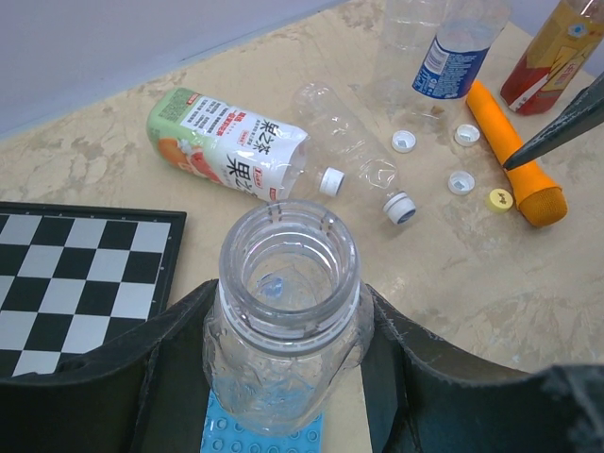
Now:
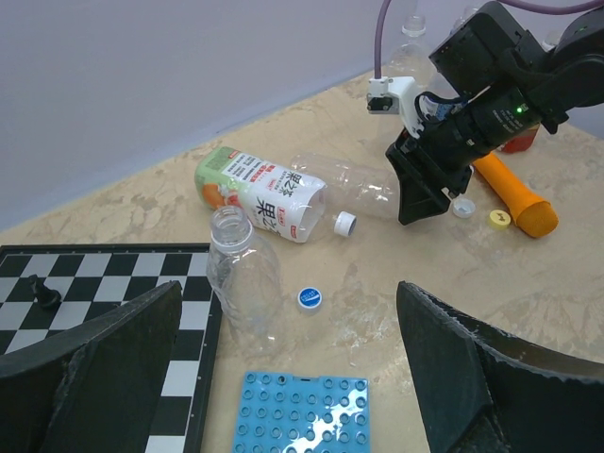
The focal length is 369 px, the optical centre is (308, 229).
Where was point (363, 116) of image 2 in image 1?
[359, 53]
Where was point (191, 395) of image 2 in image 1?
hidden
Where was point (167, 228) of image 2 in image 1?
[113, 185]
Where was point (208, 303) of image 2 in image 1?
[152, 286]
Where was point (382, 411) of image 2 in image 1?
[338, 422]
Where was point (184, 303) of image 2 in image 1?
[123, 285]
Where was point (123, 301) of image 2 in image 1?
[52, 278]
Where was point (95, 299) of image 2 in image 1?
[20, 274]
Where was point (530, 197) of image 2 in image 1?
[540, 180]
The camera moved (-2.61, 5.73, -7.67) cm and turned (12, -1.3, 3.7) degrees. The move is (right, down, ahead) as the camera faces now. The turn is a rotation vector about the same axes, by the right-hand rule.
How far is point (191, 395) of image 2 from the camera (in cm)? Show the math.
In image 1: hidden, so can't triangulate
Estimated depth: about 36.2 cm
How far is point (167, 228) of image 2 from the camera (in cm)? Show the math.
In image 1: (113, 185)
Lens distortion: small
Corrected for the turn = (113, 185) rotated by (-12, 1.3, -3.7) degrees = (124, 275)
Shift in y = 275 - 228 = 47 px
Pixels from centre = 275 - 229 = 46 px
Depth = (focal length * move down - pixels from centre * move ahead) / shift = (369 * 5.73 - 46 * (-7.67)) / 47 = (2114.37 - (-352.82)) / 47 = 2467.19 / 47 = 52.5 cm
